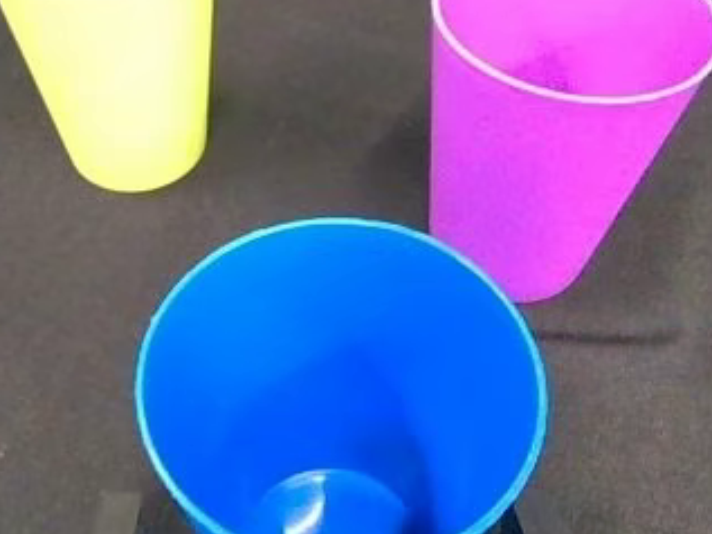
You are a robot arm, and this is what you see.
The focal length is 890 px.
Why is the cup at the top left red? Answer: It isn't red; the cup at the top left is bright yellow.
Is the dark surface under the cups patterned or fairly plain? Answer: It looks fairly plain, with a slightly mottled, fabric-like texture and no bold pattern.
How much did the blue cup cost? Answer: The photo can't tell me what the blue cup cost.
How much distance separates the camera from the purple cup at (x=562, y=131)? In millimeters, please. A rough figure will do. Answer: The purple cup at (x=562, y=131) sits about 188 mm away.
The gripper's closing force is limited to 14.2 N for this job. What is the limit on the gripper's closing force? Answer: 14.2 N
